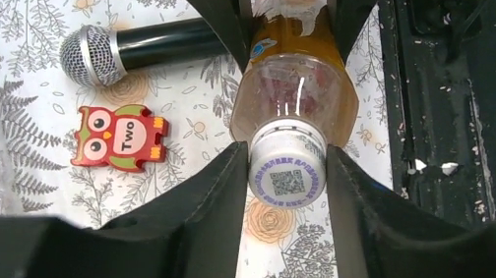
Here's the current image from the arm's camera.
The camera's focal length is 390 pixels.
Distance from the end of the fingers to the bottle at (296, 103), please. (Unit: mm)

The gap is 23 millimeters.

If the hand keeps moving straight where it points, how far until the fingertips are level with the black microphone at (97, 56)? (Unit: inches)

5.3 inches or so.

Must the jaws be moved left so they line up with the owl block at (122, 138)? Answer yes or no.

Yes.

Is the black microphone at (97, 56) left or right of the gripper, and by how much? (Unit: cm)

14.7 centimeters left or so.

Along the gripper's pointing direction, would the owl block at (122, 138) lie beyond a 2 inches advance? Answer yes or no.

Yes.

